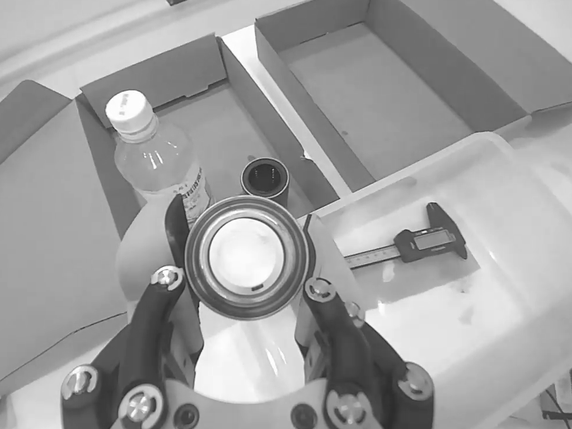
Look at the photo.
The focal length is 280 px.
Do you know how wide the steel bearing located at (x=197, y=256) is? approx. 47 mm
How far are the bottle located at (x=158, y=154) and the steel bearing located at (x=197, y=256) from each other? approx. 141 mm
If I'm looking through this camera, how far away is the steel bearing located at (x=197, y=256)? approx. 107 mm
